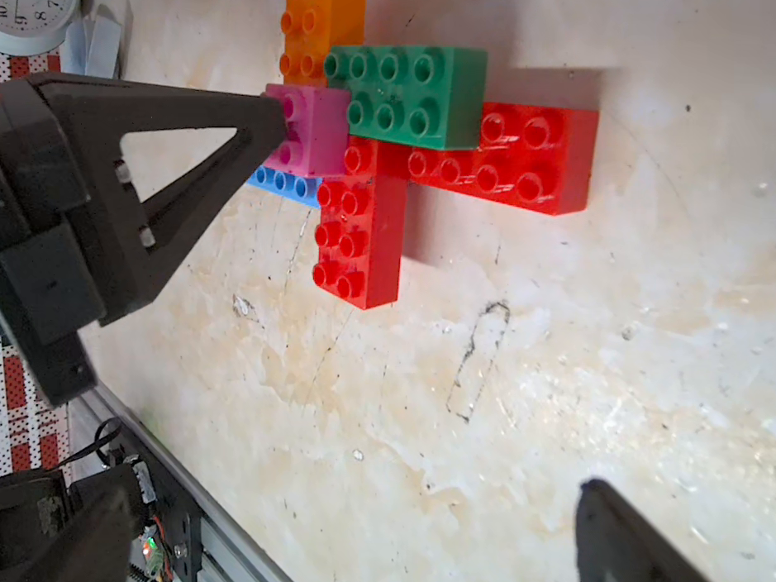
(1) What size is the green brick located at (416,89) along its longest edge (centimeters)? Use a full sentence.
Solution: Lengthwise, the green brick located at (416,89) comes in at around 5.0cm.
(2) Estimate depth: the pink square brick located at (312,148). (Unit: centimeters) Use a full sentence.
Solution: The distance from the camera to the pink square brick located at (312,148) is 21.1cm.
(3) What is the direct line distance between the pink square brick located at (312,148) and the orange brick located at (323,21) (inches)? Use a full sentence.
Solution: A straight line from the pink square brick located at (312,148) to the orange brick located at (323,21) would be 2.0in long.
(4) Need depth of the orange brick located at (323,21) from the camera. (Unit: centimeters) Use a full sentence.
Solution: The depth of the orange brick located at (323,21) is 22.4cm.
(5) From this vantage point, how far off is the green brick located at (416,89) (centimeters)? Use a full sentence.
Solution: The green brick located at (416,89) has a depth from the camera of 19.0cm.
